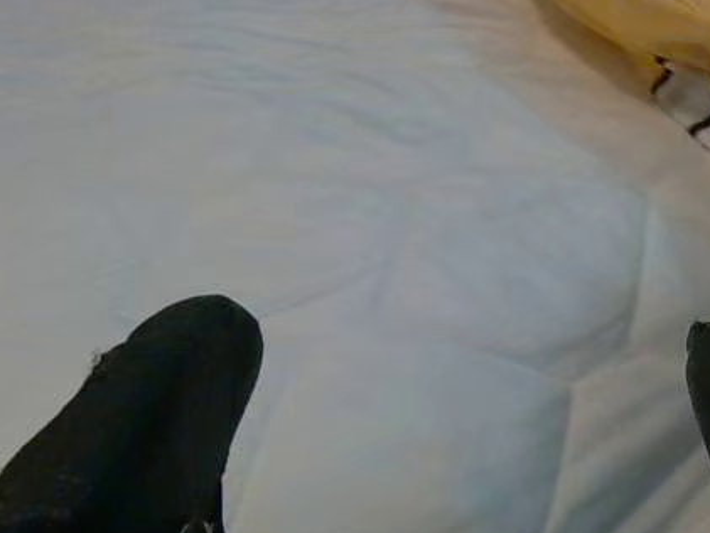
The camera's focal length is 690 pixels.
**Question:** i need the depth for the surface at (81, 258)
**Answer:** about 378 millimeters

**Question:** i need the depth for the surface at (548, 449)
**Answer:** about 286 millimeters

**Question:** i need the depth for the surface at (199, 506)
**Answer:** about 81 millimeters

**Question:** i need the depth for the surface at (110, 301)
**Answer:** about 352 millimeters

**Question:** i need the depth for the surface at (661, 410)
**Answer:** about 300 millimeters

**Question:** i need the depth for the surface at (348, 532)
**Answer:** about 269 millimeters

